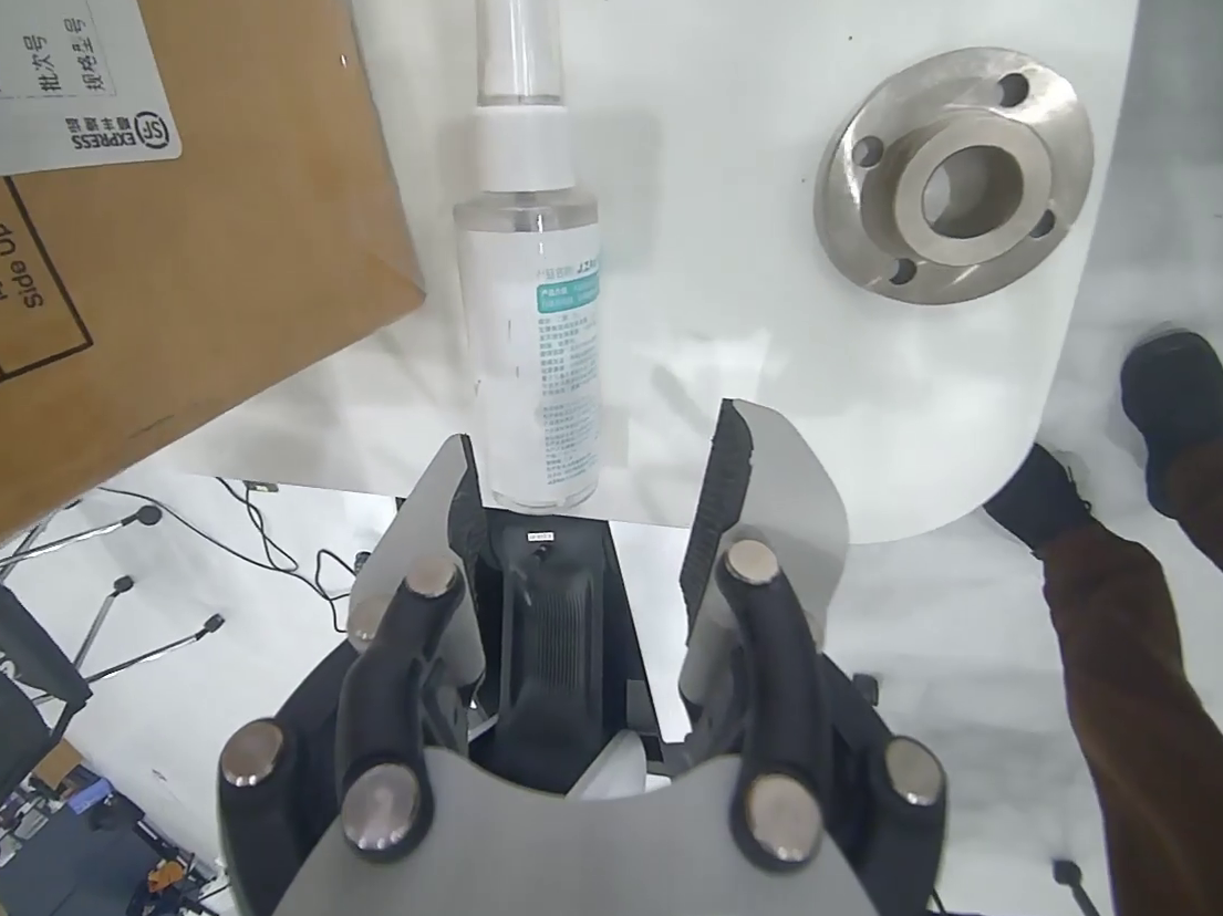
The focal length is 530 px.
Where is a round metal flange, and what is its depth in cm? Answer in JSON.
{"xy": [955, 177], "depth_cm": 11.4}
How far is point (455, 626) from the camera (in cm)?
8.3
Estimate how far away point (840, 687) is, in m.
0.074
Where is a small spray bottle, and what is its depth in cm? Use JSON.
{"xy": [528, 238], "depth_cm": 13.0}
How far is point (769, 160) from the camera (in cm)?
13.4
